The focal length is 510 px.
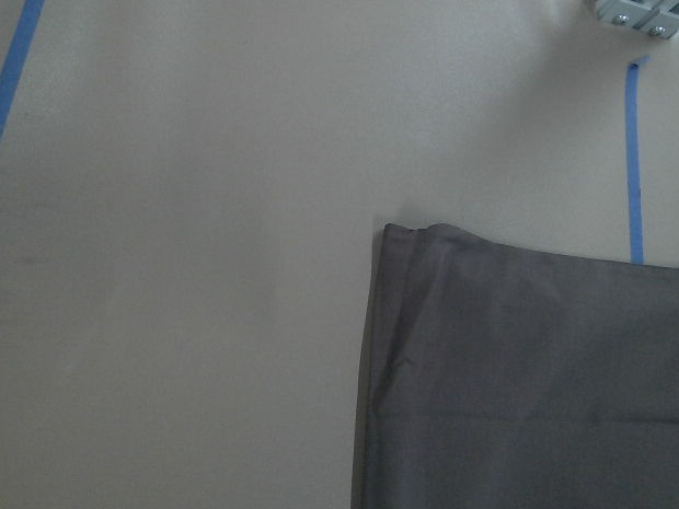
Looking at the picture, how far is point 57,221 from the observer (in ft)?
0.880

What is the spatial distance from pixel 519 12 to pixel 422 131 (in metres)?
0.130

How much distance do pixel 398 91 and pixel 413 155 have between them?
0.149 ft

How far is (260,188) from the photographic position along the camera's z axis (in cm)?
29.6

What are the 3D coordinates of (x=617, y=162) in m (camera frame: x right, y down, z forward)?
(0.195, -0.065, 0.356)

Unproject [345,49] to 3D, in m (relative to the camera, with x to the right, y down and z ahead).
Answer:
(0.004, -0.133, 0.331)

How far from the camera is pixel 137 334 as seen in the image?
264mm

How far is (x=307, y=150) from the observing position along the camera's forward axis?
308mm

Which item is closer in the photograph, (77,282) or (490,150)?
(77,282)

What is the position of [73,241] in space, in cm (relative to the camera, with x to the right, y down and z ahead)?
(-13.9, -0.7, 26.8)

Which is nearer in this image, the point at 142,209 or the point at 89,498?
the point at 89,498

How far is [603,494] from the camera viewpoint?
0.296 meters

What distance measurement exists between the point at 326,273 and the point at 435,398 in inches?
3.71

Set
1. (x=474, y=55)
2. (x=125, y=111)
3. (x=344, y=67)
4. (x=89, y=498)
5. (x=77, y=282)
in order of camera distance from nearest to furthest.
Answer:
(x=89, y=498) → (x=77, y=282) → (x=125, y=111) → (x=344, y=67) → (x=474, y=55)

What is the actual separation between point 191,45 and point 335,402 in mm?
226

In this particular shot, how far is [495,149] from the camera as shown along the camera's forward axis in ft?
1.106

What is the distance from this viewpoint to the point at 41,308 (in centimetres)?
25.7

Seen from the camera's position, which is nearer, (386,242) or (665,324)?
(386,242)

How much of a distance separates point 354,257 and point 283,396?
8.8cm

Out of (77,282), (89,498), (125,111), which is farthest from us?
(125,111)

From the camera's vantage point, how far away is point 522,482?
11.30 inches

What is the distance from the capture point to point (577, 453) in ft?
0.978

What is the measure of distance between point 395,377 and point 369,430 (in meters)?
0.032
